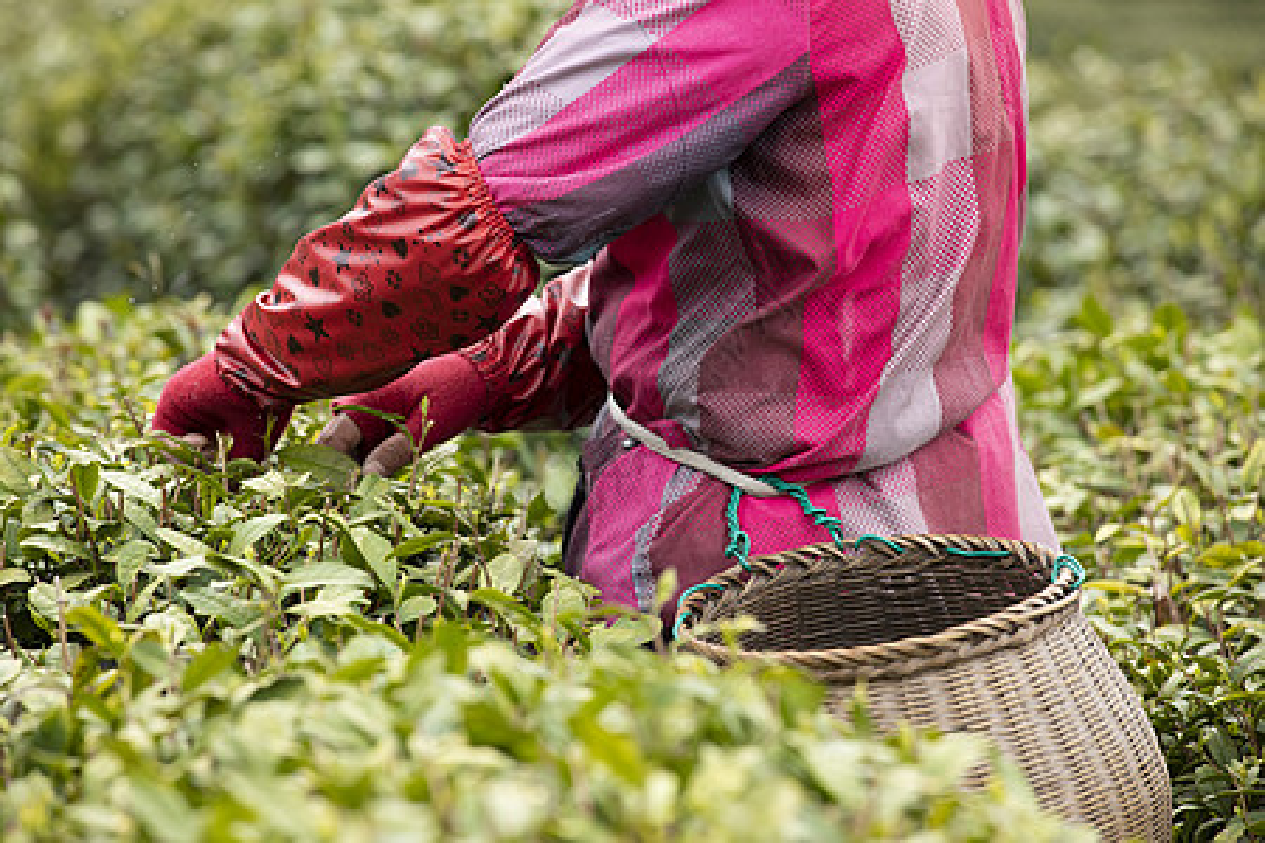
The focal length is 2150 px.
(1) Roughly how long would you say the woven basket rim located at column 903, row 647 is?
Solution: Maybe 0.8 feet.
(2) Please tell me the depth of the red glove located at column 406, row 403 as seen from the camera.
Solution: Estimated at 5.7 feet.
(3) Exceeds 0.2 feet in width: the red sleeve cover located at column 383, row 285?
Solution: yes
